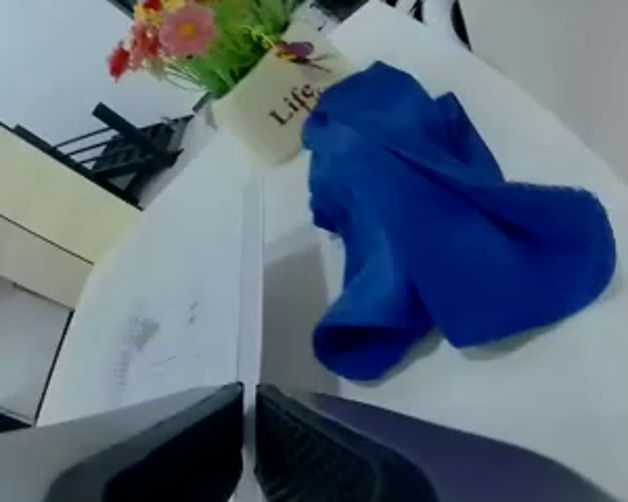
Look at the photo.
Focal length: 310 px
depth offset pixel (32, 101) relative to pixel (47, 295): 1.06 meters
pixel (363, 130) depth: 0.15 meters
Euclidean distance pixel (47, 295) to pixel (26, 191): 1.45 meters
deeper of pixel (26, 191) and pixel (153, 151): pixel (153, 151)
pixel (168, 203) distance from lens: 0.45 meters
